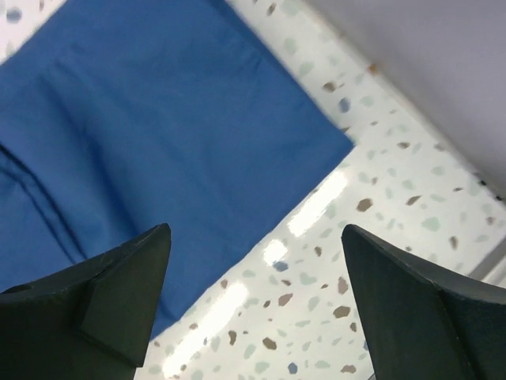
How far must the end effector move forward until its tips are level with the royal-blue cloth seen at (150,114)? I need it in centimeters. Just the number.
19.5
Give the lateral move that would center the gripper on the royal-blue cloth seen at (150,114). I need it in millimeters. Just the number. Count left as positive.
115
